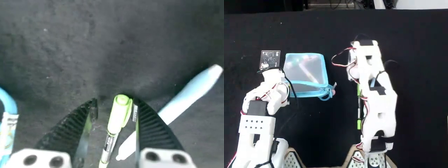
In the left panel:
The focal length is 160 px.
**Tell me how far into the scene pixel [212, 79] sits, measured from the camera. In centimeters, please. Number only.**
10.3

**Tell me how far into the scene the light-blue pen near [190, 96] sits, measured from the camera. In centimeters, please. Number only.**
11.3

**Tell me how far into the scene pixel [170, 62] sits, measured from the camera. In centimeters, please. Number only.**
10.3

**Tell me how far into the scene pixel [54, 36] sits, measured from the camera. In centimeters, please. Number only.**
9.4

